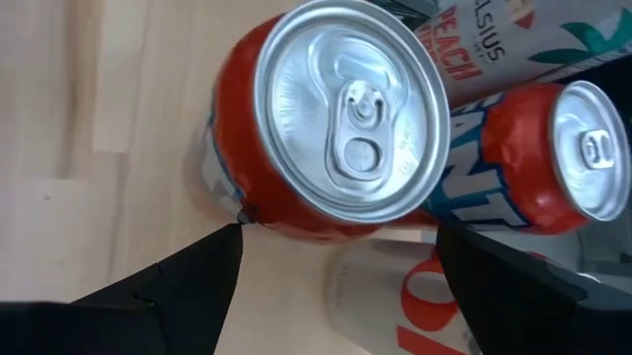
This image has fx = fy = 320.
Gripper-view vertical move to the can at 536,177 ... Up.
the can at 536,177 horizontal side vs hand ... Right.
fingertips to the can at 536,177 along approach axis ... 1.2cm.
